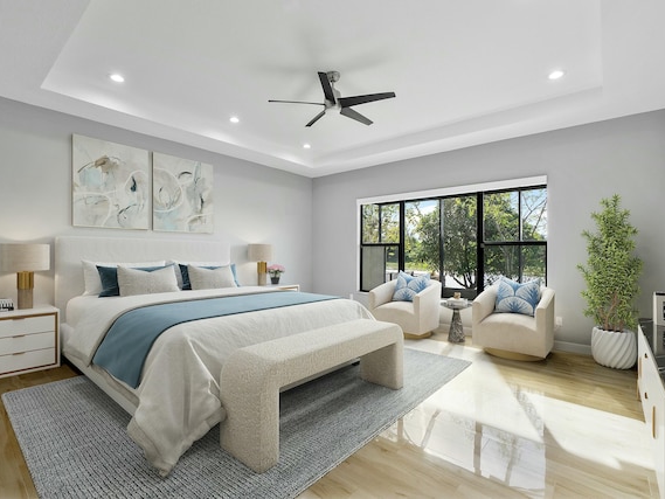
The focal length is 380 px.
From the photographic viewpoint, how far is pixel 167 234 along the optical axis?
471 cm

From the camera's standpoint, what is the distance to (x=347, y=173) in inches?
247

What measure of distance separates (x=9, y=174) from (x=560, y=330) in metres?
5.75

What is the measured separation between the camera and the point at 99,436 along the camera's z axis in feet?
7.48

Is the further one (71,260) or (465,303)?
(465,303)

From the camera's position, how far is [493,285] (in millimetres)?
4445

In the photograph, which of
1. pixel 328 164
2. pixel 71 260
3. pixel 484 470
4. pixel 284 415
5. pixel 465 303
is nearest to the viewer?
pixel 484 470

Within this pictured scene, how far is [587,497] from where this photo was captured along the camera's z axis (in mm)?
1823

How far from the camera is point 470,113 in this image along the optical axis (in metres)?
4.21

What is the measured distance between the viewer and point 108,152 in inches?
164

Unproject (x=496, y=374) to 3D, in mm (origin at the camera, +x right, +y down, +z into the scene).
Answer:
(1460, 1117, 3419)

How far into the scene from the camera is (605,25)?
2367 mm

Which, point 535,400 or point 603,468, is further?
point 535,400

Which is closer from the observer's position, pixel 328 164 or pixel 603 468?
pixel 603 468

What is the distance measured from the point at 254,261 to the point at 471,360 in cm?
323

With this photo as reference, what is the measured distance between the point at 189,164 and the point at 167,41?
216 centimetres

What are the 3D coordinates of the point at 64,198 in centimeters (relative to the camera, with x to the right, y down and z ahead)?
(-273, -52, 389)

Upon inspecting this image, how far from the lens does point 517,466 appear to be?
204 cm

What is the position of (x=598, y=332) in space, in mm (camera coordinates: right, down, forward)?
(2517, 785, 3620)

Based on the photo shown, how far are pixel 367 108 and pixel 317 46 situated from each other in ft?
4.24

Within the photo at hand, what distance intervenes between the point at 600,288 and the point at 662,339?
155cm

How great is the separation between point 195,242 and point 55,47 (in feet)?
8.28

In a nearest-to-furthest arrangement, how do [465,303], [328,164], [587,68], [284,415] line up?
[284,415], [587,68], [465,303], [328,164]
